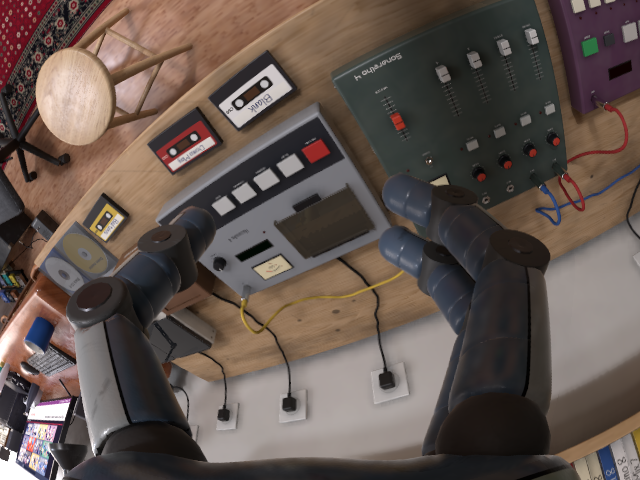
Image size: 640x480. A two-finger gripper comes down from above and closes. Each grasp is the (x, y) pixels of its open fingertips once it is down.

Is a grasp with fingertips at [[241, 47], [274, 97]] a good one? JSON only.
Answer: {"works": false, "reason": "finger_hits_object"}

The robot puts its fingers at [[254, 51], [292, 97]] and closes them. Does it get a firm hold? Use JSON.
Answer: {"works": true}

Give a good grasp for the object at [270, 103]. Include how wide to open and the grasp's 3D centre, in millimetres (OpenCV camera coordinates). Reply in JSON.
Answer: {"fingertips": [[235, 65], [269, 114]], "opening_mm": 80, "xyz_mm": [-86, -192, 381]}

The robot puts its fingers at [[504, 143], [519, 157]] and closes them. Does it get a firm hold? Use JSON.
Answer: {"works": false, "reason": "misses"}

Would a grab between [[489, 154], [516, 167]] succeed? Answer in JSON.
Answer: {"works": true}

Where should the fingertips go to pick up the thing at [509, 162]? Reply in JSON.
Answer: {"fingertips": [[494, 170], [513, 150]]}

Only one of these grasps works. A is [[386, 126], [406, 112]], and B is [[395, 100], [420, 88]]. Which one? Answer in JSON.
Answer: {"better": "A", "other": "misses"}

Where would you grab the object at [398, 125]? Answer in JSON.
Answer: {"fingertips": [[384, 125], [409, 114]]}

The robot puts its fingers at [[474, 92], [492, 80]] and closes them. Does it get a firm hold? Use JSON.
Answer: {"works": false, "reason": "misses"}

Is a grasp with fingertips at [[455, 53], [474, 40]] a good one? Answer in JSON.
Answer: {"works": false, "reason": "slips"}

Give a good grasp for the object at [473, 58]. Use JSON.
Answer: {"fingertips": [[460, 63], [483, 54]]}

